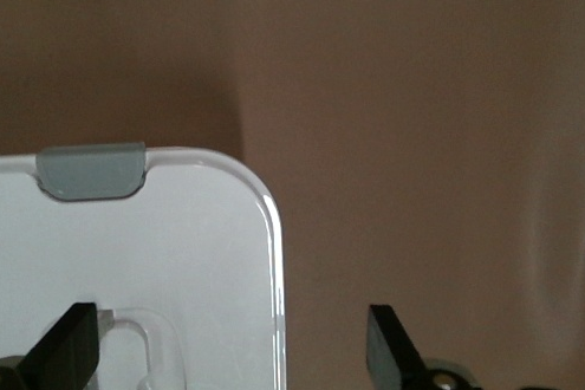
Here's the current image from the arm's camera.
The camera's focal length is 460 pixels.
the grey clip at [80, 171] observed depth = 0.276 metres
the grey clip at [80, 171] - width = 0.033 metres
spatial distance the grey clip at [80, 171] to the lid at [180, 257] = 0.083 metres
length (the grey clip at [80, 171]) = 0.063 metres
